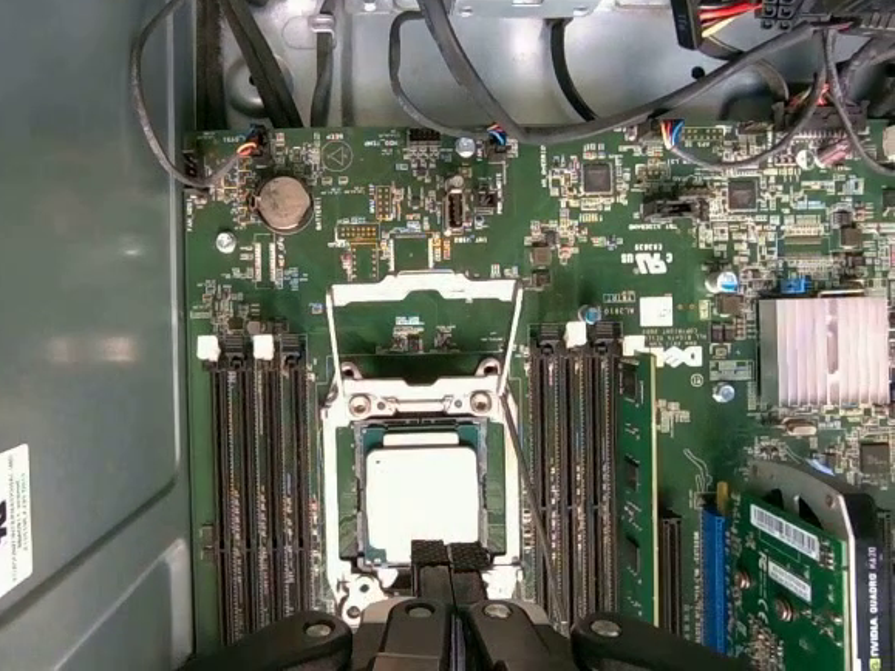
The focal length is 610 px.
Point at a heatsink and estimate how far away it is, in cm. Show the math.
Pixel: (826, 354)
Endpoints: (821, 296), (825, 405)
Size in the image = √((825 − 821)² + (405 − 296)²) = 109 px
True size ≈ 4.1 cm
Distance = focal length × true size ÷ size in the image = 610 × 4.1 ÷ 109 = 22.9 cm
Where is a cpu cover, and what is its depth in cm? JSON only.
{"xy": [422, 286], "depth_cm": 23.5}
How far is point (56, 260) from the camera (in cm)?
15.3
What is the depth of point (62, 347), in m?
0.15
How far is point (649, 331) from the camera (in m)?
0.24
